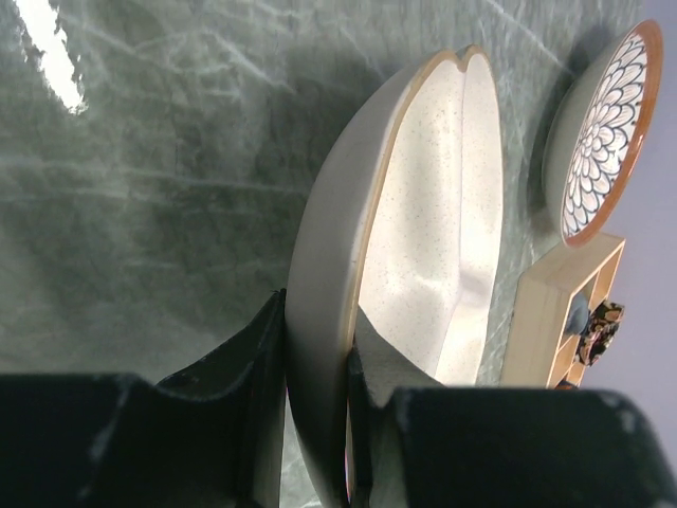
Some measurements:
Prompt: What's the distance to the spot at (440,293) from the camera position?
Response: Roughly 0.185 m

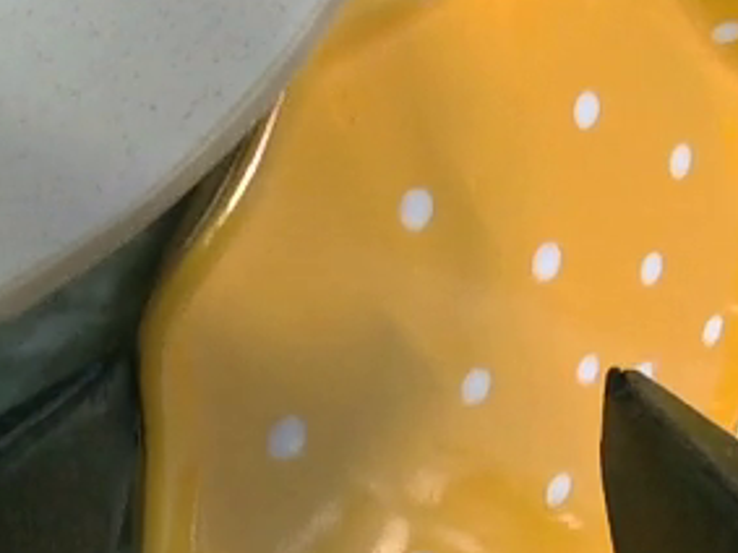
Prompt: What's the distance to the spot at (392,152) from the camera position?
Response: Roughly 0.179 m

